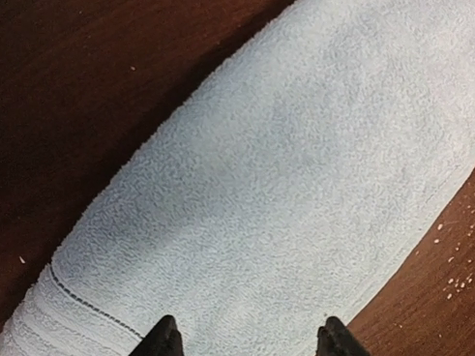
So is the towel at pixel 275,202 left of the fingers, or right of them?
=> right
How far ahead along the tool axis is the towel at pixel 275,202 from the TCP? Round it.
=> ~8 centimeters
